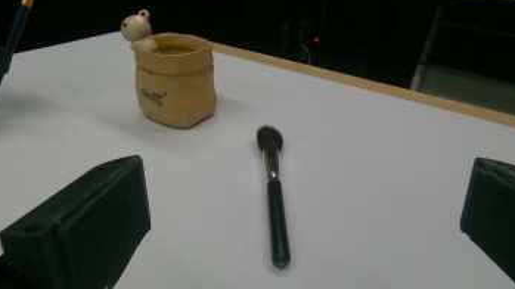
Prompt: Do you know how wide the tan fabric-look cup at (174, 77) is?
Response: 7.6 cm.

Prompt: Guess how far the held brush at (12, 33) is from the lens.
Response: 30.6 cm.

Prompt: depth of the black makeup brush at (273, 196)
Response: 23.5 cm.

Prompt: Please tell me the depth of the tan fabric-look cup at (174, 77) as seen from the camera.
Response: 29.9 cm.

